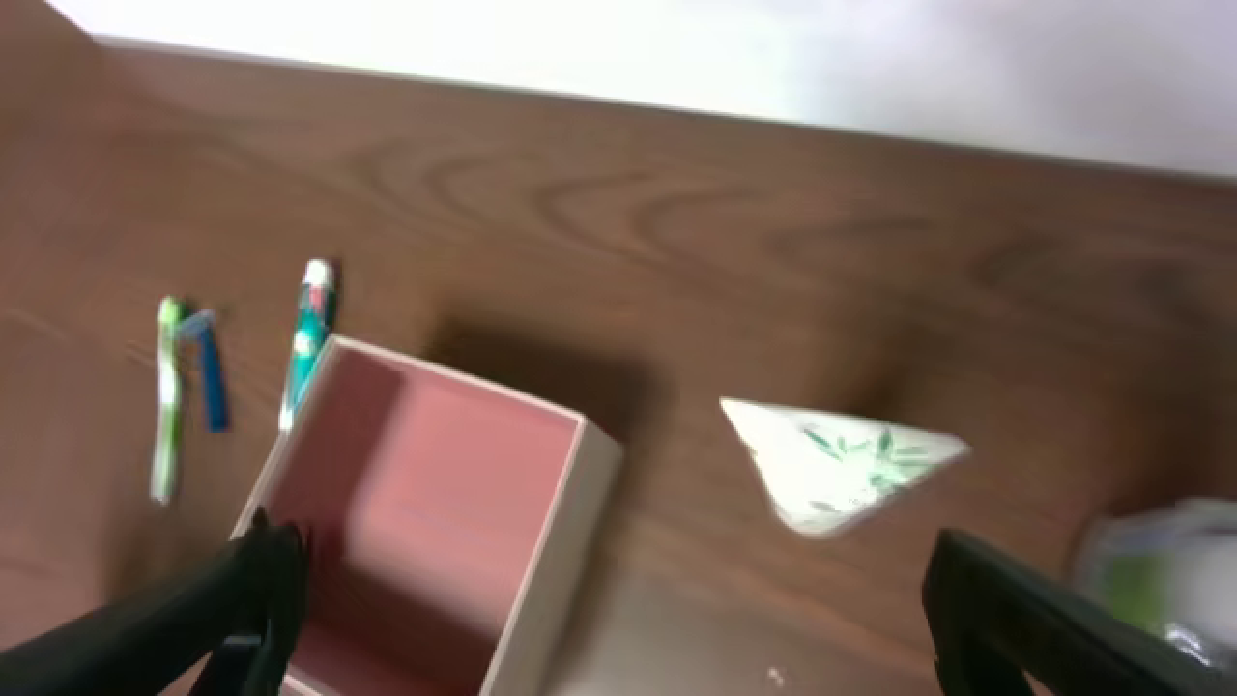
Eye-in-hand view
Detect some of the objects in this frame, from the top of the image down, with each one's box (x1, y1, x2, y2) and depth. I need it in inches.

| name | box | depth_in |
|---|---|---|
| teal tube | [278, 259, 334, 433] | 20.6 |
| green toothbrush | [151, 296, 184, 505] | 20.4 |
| pink open box | [236, 336, 620, 696] | 17.7 |
| white triangular packet | [721, 398, 968, 537] | 9.4 |
| green and white container | [1075, 499, 1237, 671] | 9.9 |

